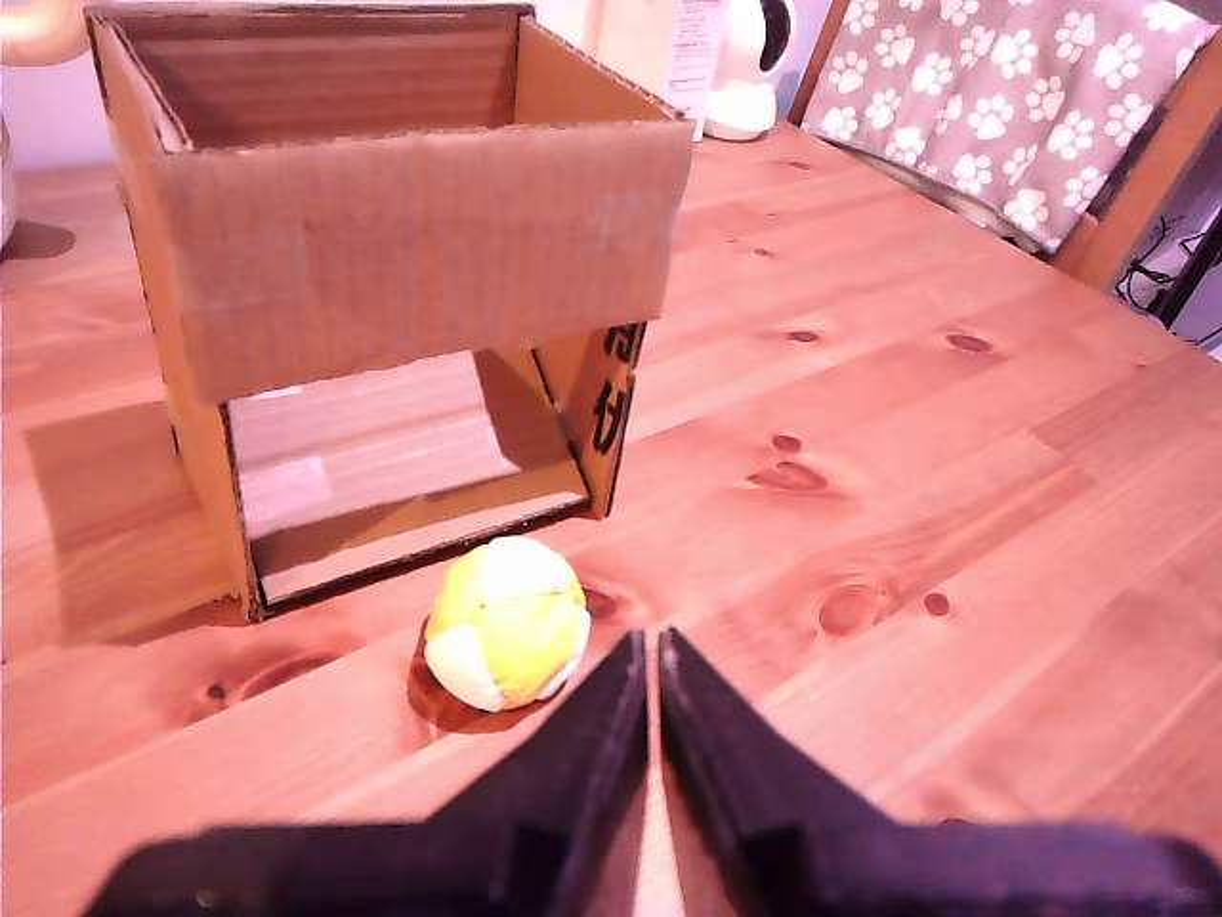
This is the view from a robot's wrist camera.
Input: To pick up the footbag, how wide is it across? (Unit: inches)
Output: 2.1
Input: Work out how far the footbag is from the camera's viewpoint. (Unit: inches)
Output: 10.7
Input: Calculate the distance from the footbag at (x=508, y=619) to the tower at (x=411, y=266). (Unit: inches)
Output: 4.4
